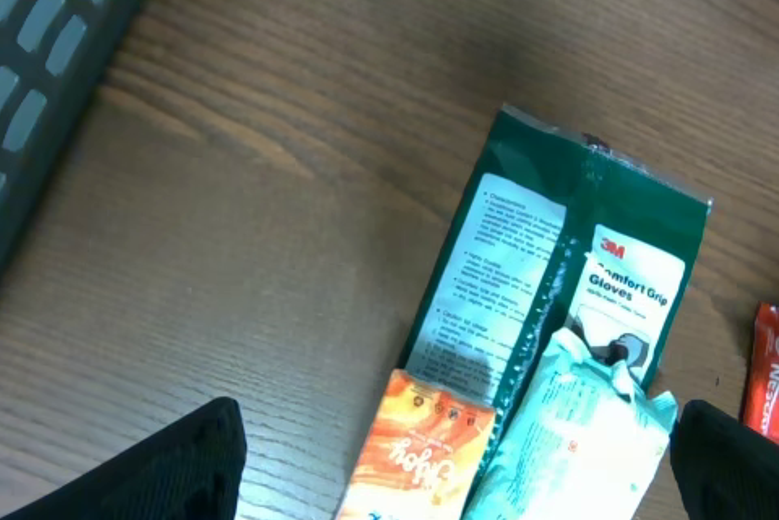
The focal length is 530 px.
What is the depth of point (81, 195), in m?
0.26
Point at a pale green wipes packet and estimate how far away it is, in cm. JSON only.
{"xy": [583, 447], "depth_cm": 24.8}
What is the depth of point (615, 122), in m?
0.32
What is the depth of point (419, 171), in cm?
29.2
